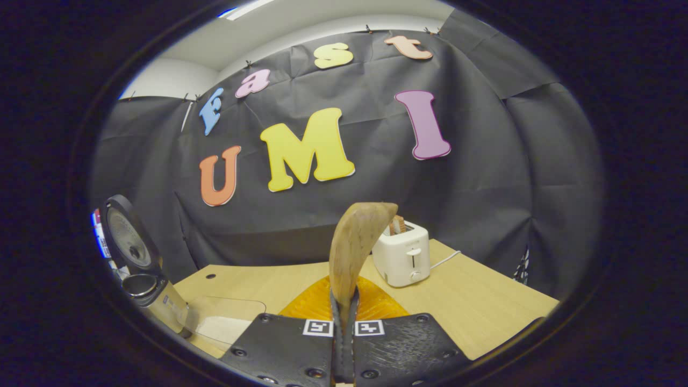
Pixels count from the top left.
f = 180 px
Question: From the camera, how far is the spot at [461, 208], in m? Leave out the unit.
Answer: 0.579

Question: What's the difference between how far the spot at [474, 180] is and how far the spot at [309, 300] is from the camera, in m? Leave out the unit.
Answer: 0.448

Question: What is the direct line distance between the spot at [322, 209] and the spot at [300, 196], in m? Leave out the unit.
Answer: 0.100

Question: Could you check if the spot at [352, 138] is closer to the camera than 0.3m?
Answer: no

